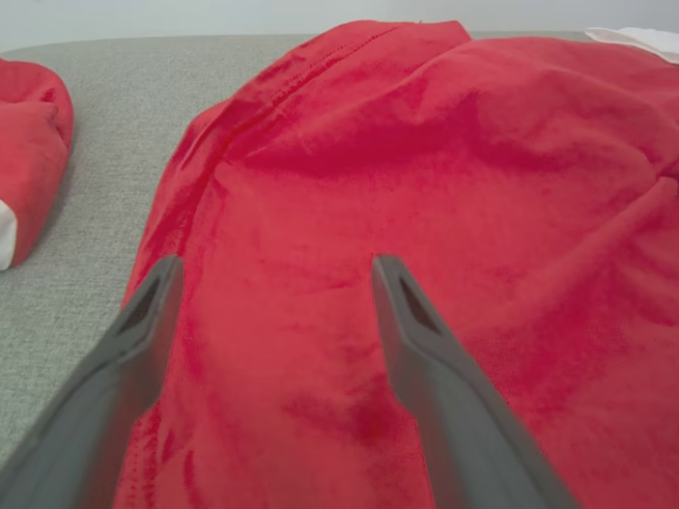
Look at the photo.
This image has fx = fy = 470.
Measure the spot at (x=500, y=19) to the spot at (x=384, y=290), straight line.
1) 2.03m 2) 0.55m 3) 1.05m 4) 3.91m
2

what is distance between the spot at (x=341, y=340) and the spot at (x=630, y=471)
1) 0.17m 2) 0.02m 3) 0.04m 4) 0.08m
4

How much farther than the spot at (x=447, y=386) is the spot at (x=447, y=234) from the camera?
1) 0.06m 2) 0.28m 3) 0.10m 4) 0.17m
3

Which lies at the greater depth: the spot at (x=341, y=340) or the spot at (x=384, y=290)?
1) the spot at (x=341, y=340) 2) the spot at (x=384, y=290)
1

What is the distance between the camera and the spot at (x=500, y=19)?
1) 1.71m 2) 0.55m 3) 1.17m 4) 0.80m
2

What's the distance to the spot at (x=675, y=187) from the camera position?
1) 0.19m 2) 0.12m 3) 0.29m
1

